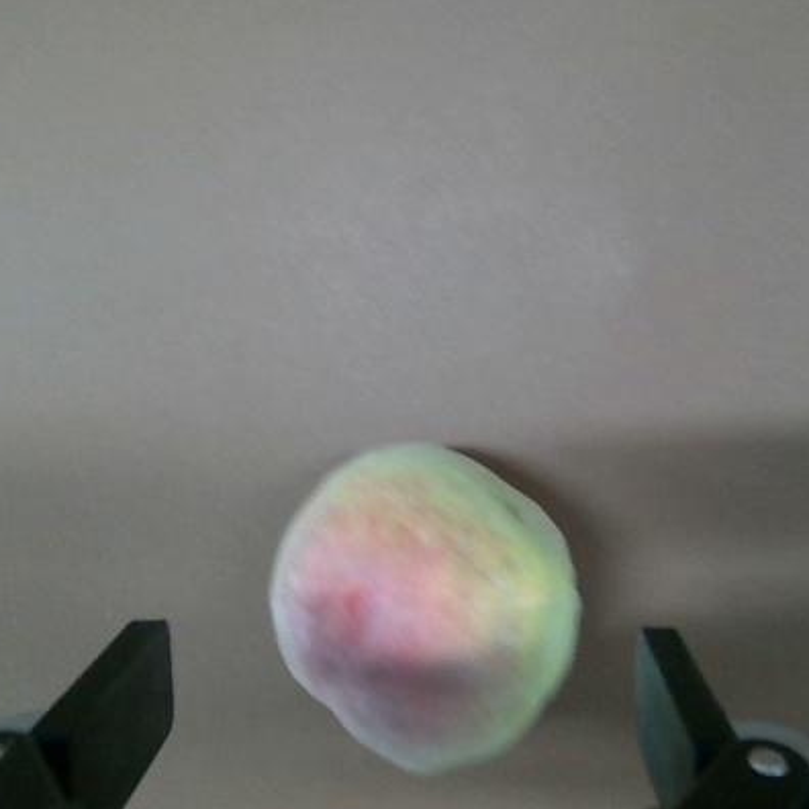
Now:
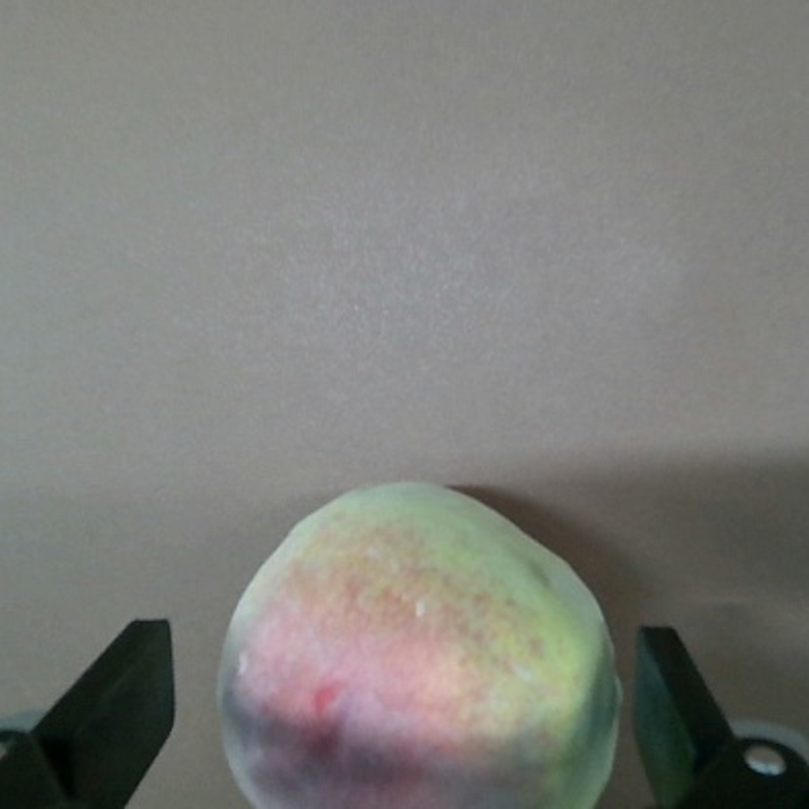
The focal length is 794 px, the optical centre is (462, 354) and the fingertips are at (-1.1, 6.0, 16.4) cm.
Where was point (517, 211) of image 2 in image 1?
[500, 223]
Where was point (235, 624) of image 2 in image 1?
[285, 550]
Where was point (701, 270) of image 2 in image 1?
[652, 271]
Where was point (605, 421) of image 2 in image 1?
[574, 395]
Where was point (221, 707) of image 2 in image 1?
[277, 612]
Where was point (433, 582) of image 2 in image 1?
[433, 517]
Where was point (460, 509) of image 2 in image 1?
[455, 464]
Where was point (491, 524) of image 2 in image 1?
[478, 474]
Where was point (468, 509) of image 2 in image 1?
[461, 464]
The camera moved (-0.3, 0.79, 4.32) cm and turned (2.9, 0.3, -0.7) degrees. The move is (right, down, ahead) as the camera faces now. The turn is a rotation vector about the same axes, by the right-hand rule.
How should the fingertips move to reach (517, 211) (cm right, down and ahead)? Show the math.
Match in image 1: (500, 223)
Lens distortion: small
Without the rotation = (500, 223) rotated by (-2.9, -0.3, 0.7) degrees = (497, 264)
Shift in y = 264 - 211 = 53 px
Pixels from centre = 264 - 354 = -90 px
Depth = (focal length × move down - pixels from centre × move ahead) / shift = (794 × 0.79 - (-90) × 4.32) / 53 = (627.26 - (-388.8)) / 53 = 1016.06 / 53 = 19.2 cm
Right of the camera = (x - centre x) × depth / focal length = (517 - 462) × 19.2 / 794 = 1.3 cm
Down from the camera = (y - centre y) × depth / focal length = (211 - 354) × 19.2 / 794 = -3.5 cm
Offset = (right, down, depth) - fingertips = (1.3, -3.5, 19.2) - (-1.1, 6.0, 16.4) = (2.4, -9.5, 2.8) cm
Between the fingers? no
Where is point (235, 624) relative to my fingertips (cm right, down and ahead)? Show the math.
Match in image 1: (285, 550)
Lens distortion: small
Without the rotation = (285, 550) rotated by (-2.9, -0.3, 0.7) degrees = (275, 591)
Shift in x = 275 - 235 = 40 px
Pixels from centre = 275 - 462 = -187 px
Depth = (focal length × move right - pixels from centre × move ahead) / shift = (794 × (-0.3) - (-187) × 4.32) / 40 = (-238.2 - (-807.84)) / 40 = 569.64 / 40 = 14.2 cm
Right of the camera = (x - centre x) × depth / focal length = (235 - 462) × 14.2 / 794 = -4.1 cm
Down from the camera = (y - centre y) × depth / focal length = (624 - 354) × 14.2 / 794 = 4.8 cm
Offset = (right, down, depth) - fingertips = (-4.1, 4.8, 14.2) - (-1.1, 6.0, 16.4) = (-3.0, -1.2, -2.2) cm
Between the fingers? maybe
